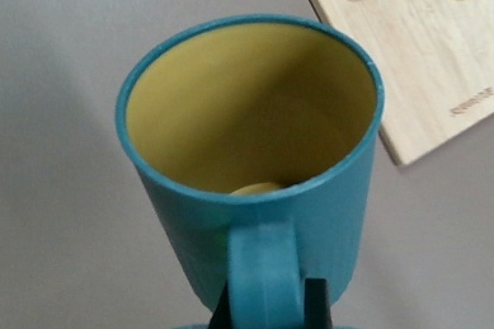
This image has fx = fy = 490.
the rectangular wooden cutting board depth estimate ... 57.6 cm
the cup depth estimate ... 20.6 cm
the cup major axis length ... 10.9 cm
